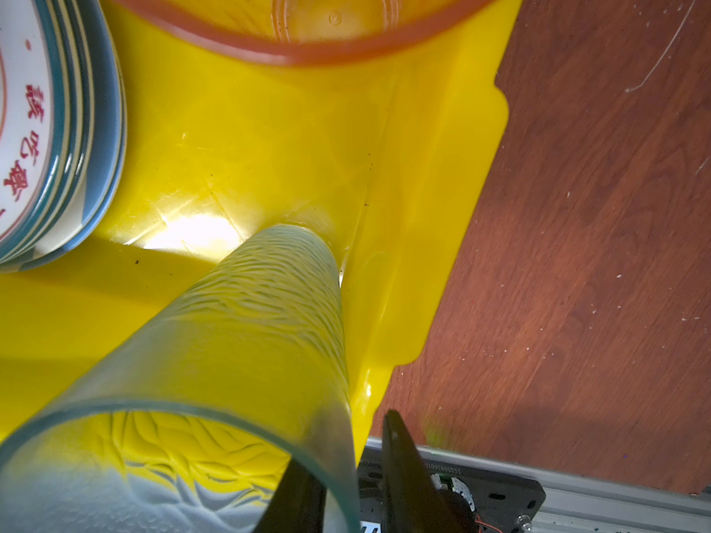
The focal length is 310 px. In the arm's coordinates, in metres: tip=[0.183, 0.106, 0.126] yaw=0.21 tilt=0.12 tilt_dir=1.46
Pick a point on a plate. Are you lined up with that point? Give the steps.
Plate: at (1, 124)
Where the gripper would land: (348, 375)
Offset right in the image ≈ -0.154 m
Offset up in the image ≈ 0.084 m
Image right, in the arm's axes = (cos(yaw), sin(yaw)) = (cos(0.21), sin(0.21)) = (0.978, 0.208)
Image up, in the arm's axes = (-sin(yaw), cos(yaw)) = (-0.208, 0.978)
Move = offset right × image right + offset up × image up = -0.154 × (0.978, 0.208) + 0.084 × (-0.208, 0.978) = (-0.168, 0.050) m
New position = tip + move = (0.183, 0.106) + (-0.168, 0.050) = (0.015, 0.156) m
Distance to move = √((-0.168)² + 0.050²) = 0.175 m
Lined up (within 0.02 m)? 0.175 ≥ 0.02, so no
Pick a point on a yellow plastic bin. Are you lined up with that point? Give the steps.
Yellow plastic bin: at (355, 150)
Where the gripper would land: (348, 375)
Offset right in the image ≈ 0.007 m
Offset up in the image ≈ 0.071 m
Image right, in the arm's axes = (cos(yaw), sin(yaw)) = (cos(0.21), sin(0.21)) = (0.978, 0.208)
Image up, in the arm's axes = (-sin(yaw), cos(yaw)) = (-0.208, 0.978)
Move = offset right × image right + offset up × image up = 0.007 × (0.978, 0.208) + 0.071 × (-0.208, 0.978) = (-0.008, 0.071) m
New position = tip + move = (0.183, 0.106) + (-0.008, 0.071) = (0.175, 0.177) m
Distance to move = √((-0.008)² + 0.071²) = 0.071 m
Lined up (within 0.02 m)? 0.071 ≥ 0.02, so no
